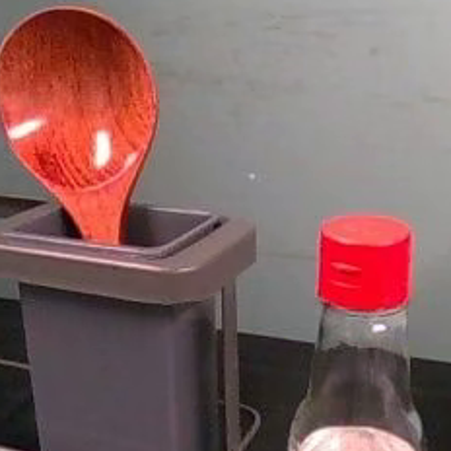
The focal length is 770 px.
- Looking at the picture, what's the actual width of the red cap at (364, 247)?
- 1.1 in.
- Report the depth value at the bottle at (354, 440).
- 9.6 in.
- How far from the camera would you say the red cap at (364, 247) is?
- 8.8 in.
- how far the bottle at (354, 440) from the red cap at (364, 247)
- 2.6 in.
